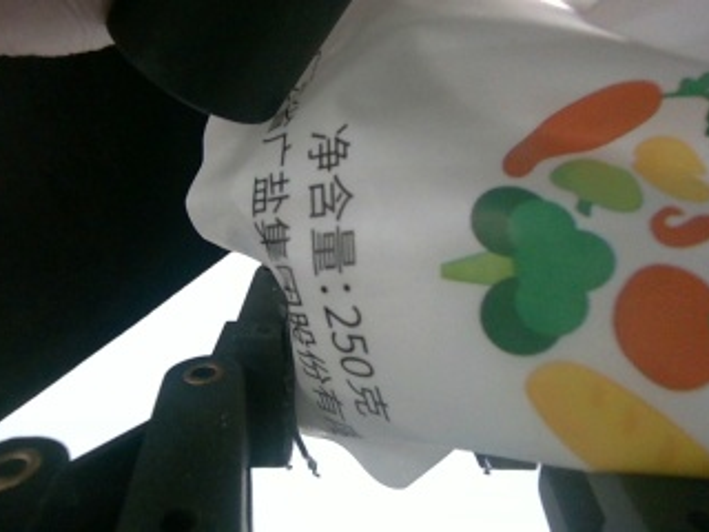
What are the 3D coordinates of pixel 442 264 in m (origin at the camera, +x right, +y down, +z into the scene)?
(0.011, 0.000, 0.063)

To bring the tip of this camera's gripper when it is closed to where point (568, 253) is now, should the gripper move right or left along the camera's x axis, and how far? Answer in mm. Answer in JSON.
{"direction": "right", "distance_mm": 22}

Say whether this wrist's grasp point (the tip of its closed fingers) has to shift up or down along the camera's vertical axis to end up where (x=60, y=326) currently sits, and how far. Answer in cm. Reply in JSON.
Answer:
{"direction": "down", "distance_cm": 11.9}

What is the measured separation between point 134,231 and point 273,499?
3.000ft

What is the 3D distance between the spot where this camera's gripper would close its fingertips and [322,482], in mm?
145

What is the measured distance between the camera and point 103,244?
97.7 cm

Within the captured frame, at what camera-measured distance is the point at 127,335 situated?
397 mm

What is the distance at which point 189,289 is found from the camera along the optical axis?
1.457 feet

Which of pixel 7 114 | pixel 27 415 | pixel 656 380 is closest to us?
pixel 656 380

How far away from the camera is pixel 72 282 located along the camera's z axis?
0.958 m

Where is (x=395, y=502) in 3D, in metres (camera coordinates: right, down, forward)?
(0.017, 0.100, 0.205)

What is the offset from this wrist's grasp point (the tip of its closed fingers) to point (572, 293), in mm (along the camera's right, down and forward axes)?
(23, -3, -54)

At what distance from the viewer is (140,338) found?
386mm

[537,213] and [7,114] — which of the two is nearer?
[537,213]

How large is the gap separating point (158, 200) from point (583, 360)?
3.505 ft

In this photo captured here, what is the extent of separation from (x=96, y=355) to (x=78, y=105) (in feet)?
2.346

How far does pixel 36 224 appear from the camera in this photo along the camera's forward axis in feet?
2.943

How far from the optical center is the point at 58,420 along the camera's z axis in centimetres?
31.5

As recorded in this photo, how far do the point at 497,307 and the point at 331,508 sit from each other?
18.0 cm

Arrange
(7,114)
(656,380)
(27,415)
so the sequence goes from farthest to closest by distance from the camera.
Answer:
(7,114), (27,415), (656,380)

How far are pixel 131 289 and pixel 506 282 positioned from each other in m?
1.095

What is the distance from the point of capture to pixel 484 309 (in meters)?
0.062

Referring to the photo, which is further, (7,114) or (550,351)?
(7,114)

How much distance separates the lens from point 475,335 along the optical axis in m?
0.063

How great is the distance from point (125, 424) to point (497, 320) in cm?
30.0

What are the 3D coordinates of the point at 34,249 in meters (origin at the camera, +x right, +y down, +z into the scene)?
(-0.623, -0.033, 0.903)
